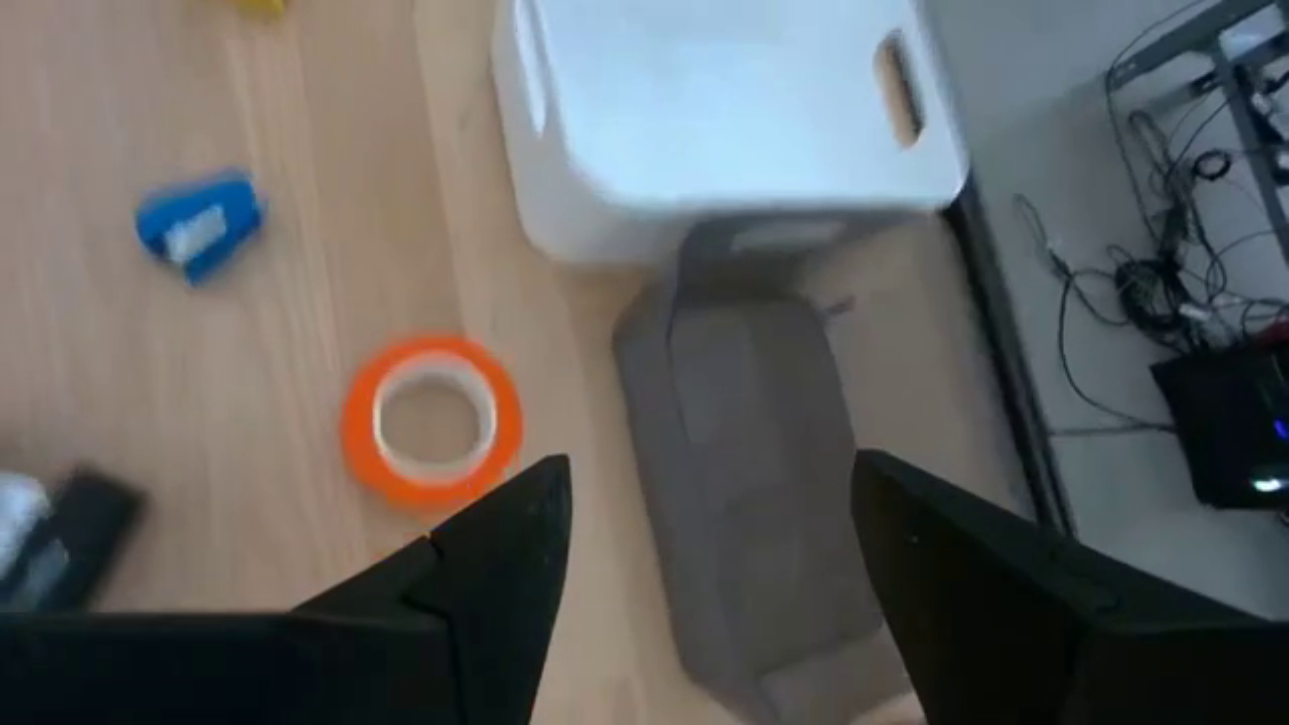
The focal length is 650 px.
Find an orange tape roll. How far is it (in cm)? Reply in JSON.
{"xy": [417, 484], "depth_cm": 22.3}
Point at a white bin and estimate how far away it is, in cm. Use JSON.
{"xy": [695, 109], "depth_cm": 34.0}
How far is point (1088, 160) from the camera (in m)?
2.146
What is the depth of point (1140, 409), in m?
1.954
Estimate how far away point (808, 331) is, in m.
0.343
